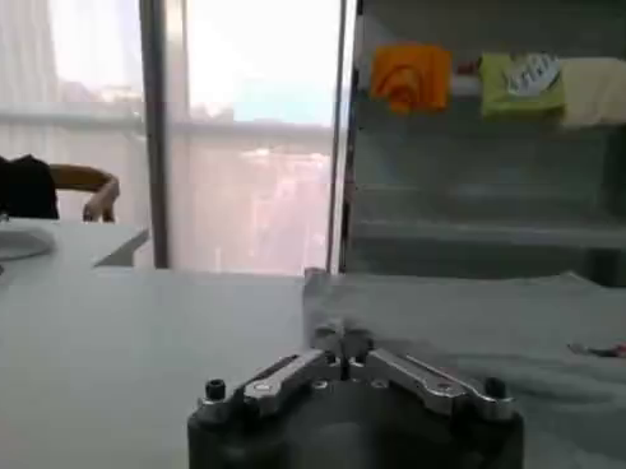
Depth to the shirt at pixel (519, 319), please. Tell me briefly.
Roughly 0.452 m.
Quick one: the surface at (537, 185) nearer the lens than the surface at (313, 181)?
yes
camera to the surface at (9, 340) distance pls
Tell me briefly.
0.366 m, roughly.
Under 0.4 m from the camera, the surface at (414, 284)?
no
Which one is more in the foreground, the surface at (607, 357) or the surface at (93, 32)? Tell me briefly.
The surface at (607, 357).
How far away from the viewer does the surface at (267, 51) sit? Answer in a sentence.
It's roughly 1.523 m from the lens.
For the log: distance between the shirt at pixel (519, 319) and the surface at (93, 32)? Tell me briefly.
Around 1.734 m.
